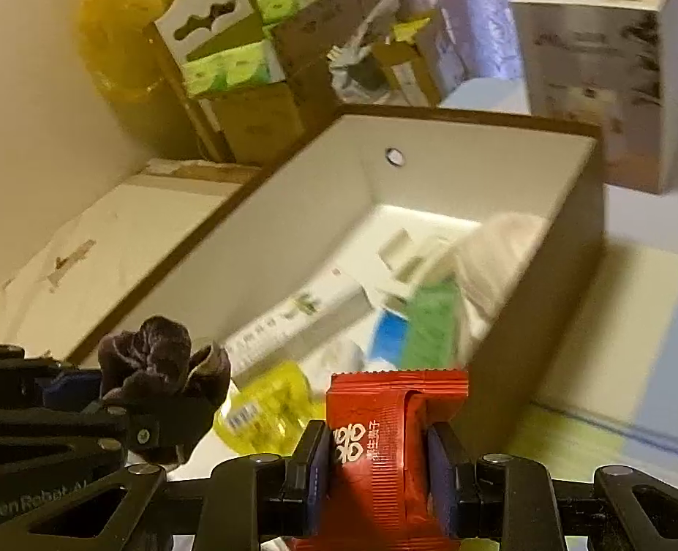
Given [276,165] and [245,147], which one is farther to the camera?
[245,147]

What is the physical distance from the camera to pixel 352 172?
0.517m

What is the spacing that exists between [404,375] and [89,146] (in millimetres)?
1636

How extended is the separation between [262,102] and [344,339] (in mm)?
896

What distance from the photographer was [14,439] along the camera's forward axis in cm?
12.4

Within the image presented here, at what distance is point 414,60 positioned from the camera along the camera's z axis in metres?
1.057

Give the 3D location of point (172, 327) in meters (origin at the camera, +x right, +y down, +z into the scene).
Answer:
(-0.064, 0.019, 0.203)

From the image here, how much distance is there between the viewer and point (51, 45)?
1329mm

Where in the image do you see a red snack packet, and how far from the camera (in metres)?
[386,456], 0.124 metres

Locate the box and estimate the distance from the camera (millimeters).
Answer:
[452, 156], 447 millimeters

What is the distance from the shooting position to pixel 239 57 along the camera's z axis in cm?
110.2

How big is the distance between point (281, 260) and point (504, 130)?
21.5 centimetres

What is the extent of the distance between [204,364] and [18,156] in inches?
59.44

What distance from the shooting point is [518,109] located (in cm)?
61.5

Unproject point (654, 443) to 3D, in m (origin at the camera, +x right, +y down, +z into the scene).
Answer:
(0.189, 0.100, 0.280)

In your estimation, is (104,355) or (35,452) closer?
(35,452)

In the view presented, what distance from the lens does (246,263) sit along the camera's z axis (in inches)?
17.37

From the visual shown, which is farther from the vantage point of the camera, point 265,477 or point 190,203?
point 190,203

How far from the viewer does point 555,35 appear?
0.401 metres
